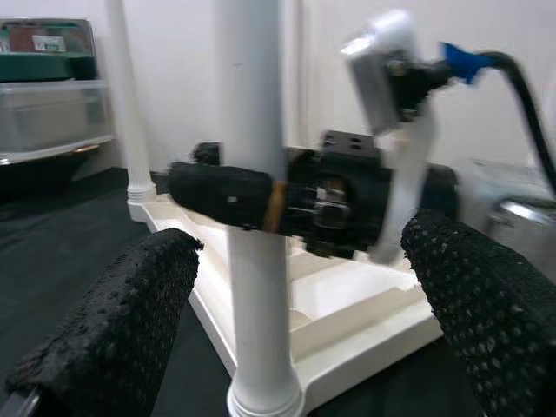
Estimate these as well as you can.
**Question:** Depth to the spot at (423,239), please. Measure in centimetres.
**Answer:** 9.2 centimetres.

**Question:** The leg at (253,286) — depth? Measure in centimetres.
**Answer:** 19.4 centimetres.

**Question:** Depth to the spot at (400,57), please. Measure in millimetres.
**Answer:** 139 millimetres.

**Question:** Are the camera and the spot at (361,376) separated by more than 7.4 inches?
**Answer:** Yep.

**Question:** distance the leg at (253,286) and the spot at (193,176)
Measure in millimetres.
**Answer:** 73 millimetres.

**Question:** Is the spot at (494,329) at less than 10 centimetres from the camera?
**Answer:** Yep.

